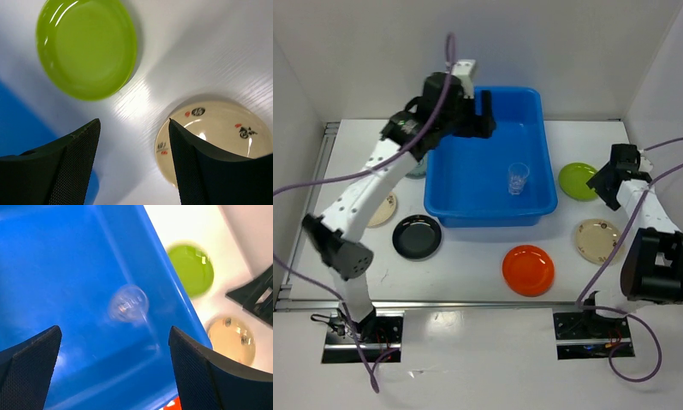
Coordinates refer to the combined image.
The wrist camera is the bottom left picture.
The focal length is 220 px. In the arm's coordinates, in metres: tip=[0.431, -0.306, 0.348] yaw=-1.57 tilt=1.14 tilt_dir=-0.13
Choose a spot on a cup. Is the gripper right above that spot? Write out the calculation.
Cup: at (128, 303)
Going straight down, the gripper lands at: (76, 348)
Gap right in the picture ≈ 0.094 m
Gap up in the picture ≈ 0.089 m
Picture right, in the arm's axes = (cos(yaw), sin(yaw)) = (cos(-1.57), sin(-1.57)) = (0.001, -1.000)
Picture up, in the arm's axes = (-sin(yaw), cos(yaw)) = (1.000, 0.001)
Move = gap right · picture right + gap up · picture up = 0.094 · (0.001, -1.000) + 0.089 · (1.000, 0.001) = (0.089, -0.094) m
New position = tip + move = (0.431, -0.306) + (0.089, -0.094) = (0.520, -0.400) m
Length of the move = √(0.089² + (-0.094)²) = 0.129 m
Lined up (within 0.02 m)? 0.129 ≥ 0.02, so no
